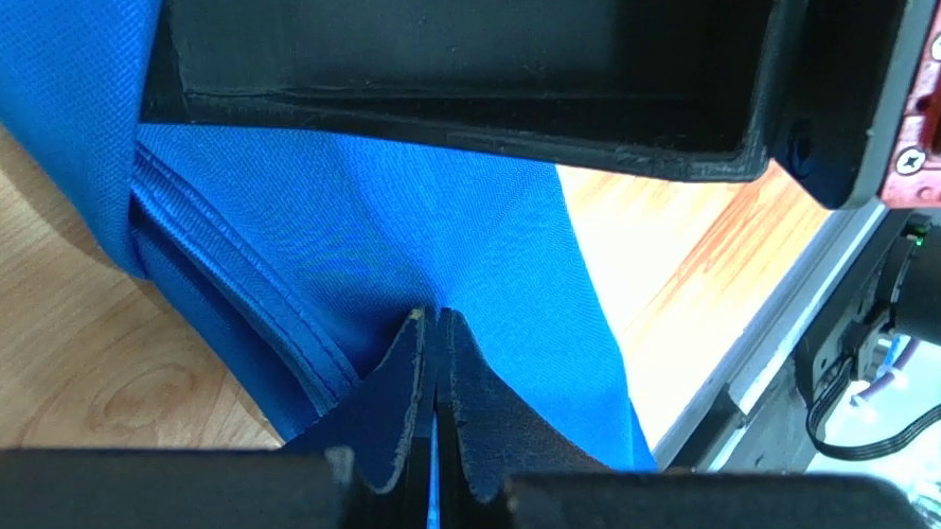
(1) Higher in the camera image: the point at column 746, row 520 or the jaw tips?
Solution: the jaw tips
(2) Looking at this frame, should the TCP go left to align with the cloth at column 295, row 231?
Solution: yes
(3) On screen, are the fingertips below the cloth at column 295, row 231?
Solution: yes
